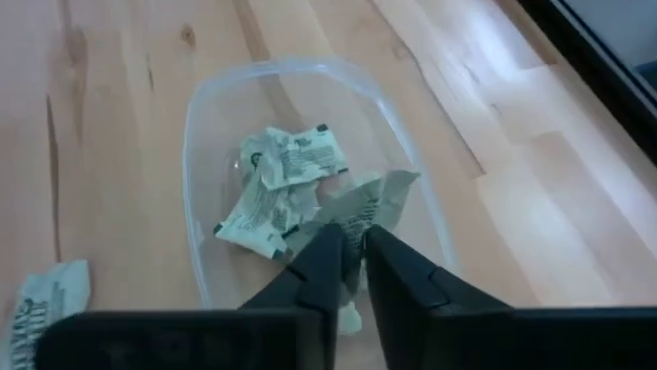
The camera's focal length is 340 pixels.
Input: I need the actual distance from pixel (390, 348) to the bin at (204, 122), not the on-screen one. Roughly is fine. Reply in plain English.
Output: About 0.16 m, straight-line.
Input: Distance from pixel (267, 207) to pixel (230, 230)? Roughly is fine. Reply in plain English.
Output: Estimated: 0.02 m.
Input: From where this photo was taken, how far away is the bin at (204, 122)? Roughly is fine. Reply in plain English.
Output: 0.20 m, roughly.
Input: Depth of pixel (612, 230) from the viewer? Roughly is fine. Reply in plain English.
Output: Roughly 0.21 m from the viewpoint.
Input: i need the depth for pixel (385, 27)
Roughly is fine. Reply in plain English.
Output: About 0.26 m from the camera.
